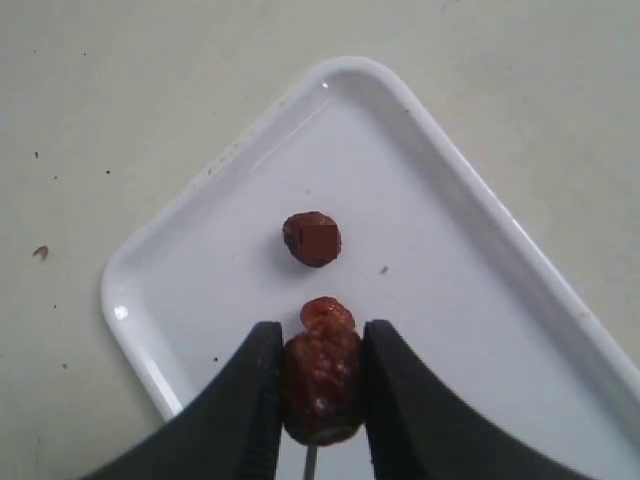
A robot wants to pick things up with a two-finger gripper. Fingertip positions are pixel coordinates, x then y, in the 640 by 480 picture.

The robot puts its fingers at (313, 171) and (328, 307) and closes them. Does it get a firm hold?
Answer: No

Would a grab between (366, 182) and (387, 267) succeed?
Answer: No

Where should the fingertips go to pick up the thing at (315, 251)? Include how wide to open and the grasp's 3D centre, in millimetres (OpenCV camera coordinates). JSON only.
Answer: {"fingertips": [[310, 281], [320, 196]], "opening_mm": 40, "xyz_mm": [-1, 9, 228]}

